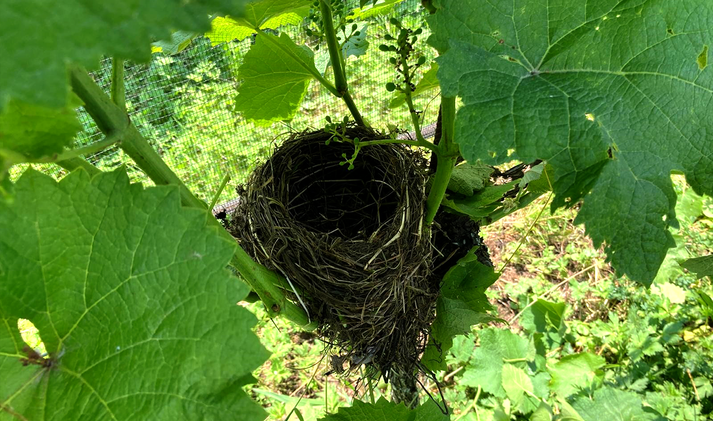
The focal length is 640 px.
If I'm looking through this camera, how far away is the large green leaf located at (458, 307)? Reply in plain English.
The large green leaf located at (458, 307) is at a depth of 0.339 metres.
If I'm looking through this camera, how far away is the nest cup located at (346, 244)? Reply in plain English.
The nest cup located at (346, 244) is at a depth of 0.324 metres.
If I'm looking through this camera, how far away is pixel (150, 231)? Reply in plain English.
Pixel (150, 231) is at a depth of 0.218 metres.
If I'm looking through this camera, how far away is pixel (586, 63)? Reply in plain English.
Pixel (586, 63) is at a depth of 0.243 metres.
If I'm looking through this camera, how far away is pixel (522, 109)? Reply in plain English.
Pixel (522, 109) is at a depth of 0.233 metres.
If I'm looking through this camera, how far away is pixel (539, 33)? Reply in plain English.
Pixel (539, 33) is at a depth of 0.245 metres.
